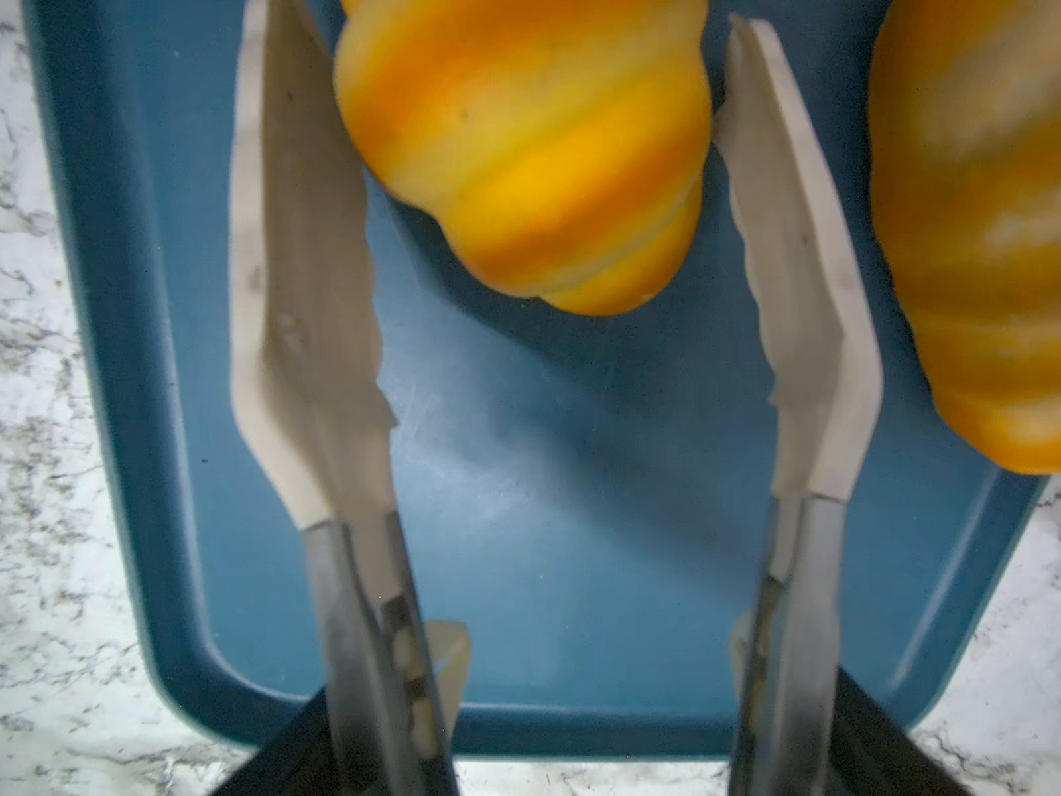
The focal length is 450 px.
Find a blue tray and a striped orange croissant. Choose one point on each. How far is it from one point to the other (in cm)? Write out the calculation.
Blue tray: at (585, 438), depth ~ 13.2 cm
Striped orange croissant: at (528, 114), depth ~ 6.7 cm
Difference in the image plane ~ 5.4 cm
Depth difference = 13.2 - 6.7 = 6.5 cm
Total distance = sqrt(difference in the image plane**2 + depth difference**2) = sqrt(5.4**2 + 6.5**2) = 8.5 cm
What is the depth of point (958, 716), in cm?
19.4
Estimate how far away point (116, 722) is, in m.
0.15
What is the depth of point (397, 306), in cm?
11.6
